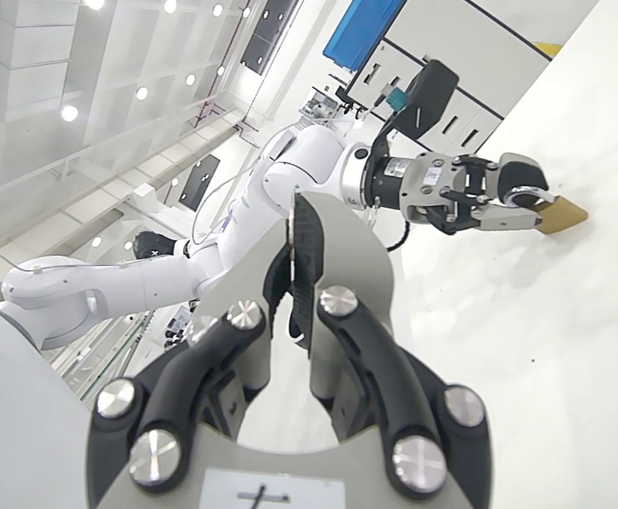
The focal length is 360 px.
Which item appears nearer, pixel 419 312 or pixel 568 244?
pixel 568 244

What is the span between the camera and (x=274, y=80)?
18.509ft

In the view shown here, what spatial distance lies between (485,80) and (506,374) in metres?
1.960

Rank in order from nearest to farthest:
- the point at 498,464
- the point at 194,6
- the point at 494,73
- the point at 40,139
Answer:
the point at 498,464 < the point at 494,73 < the point at 40,139 < the point at 194,6

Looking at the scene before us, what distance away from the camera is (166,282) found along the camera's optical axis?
561 mm

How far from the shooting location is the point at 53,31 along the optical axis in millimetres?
2942

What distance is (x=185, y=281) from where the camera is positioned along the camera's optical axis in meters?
0.572

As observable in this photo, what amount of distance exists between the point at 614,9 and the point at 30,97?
14.565 feet

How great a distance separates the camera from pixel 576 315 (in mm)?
289

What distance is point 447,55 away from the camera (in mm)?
1790

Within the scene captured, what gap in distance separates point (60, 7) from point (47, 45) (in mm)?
396

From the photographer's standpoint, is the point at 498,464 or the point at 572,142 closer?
the point at 498,464

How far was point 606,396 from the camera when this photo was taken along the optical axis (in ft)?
0.780

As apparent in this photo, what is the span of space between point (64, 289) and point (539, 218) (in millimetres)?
579

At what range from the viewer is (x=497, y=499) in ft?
0.896

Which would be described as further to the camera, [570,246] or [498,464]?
[570,246]

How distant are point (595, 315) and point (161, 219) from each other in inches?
238.27

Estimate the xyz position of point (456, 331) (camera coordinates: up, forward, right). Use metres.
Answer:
(-0.084, 0.421, 0.167)

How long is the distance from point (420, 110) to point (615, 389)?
0.234 meters

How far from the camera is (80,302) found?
505 millimetres

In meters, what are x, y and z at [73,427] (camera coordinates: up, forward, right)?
(-0.193, 0.377, -0.256)

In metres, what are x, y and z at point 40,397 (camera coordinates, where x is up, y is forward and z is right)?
(-0.158, 0.364, -0.288)

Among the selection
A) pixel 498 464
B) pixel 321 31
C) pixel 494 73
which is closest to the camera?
pixel 498 464
